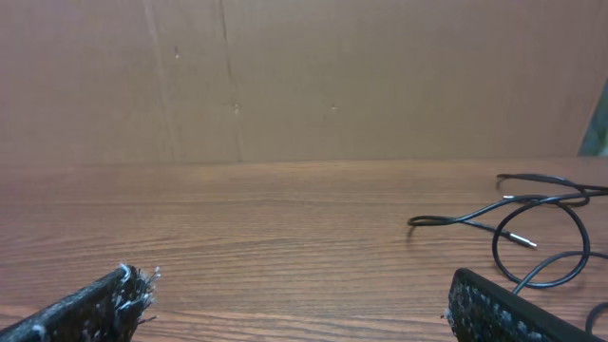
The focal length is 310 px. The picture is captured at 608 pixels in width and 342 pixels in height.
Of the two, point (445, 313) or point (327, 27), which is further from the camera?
point (327, 27)

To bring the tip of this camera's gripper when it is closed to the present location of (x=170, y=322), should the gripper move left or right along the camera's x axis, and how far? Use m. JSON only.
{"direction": "left", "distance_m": 0.128}

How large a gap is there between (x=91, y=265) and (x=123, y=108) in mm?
363

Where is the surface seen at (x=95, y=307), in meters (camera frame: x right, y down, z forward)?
(-0.047, 0.032, 0.070)

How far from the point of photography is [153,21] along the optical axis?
55.6 cm

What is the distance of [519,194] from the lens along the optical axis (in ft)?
1.56

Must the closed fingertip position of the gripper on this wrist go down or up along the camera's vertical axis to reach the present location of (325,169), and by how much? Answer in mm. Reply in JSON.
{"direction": "up", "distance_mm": 34}

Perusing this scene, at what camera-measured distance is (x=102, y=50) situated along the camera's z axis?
0.59 meters

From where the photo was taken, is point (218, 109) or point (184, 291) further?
point (218, 109)

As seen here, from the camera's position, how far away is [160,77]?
1.961 ft

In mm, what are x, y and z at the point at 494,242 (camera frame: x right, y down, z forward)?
(230, 87, 364)

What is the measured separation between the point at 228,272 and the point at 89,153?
1.721ft

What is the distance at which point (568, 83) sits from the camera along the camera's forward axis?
539mm

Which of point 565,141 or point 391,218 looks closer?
point 391,218

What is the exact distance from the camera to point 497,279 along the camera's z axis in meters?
0.32

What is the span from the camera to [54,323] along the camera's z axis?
61mm

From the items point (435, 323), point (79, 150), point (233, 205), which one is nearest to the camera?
point (435, 323)

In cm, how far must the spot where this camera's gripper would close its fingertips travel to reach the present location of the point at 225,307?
25.6

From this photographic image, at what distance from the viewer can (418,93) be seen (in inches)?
22.38

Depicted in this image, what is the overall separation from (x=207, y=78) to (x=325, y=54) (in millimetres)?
229

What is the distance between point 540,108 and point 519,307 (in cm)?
64.5

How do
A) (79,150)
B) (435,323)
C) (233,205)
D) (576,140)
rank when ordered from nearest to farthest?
(435,323)
(233,205)
(576,140)
(79,150)

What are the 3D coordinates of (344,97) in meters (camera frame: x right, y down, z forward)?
(0.081, -0.136, 0.583)

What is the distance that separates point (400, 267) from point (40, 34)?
0.75 metres

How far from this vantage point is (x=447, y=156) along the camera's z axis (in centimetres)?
61.3

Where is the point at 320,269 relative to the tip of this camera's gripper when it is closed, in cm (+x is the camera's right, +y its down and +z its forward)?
(2.2, 8.1, 26.1)

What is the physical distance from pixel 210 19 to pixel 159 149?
0.954ft
